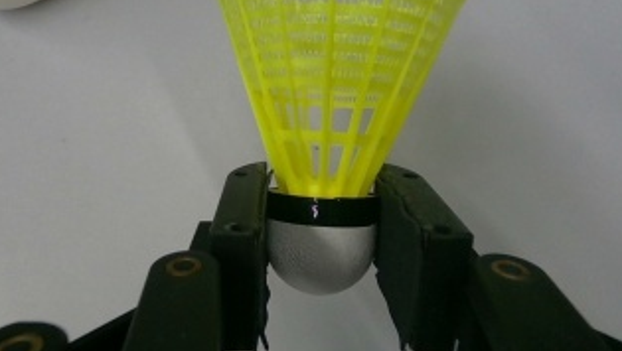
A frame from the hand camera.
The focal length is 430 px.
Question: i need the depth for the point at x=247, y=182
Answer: Roughly 88 millimetres

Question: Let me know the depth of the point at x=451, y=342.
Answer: Roughly 76 millimetres

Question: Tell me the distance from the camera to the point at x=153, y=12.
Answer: Roughly 185 millimetres

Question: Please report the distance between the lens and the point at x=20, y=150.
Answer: Roughly 171 millimetres

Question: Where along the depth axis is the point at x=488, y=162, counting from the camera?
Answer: Roughly 159 millimetres

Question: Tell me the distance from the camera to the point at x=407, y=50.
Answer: Roughly 69 millimetres

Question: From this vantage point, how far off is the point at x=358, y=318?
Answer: Roughly 147 millimetres

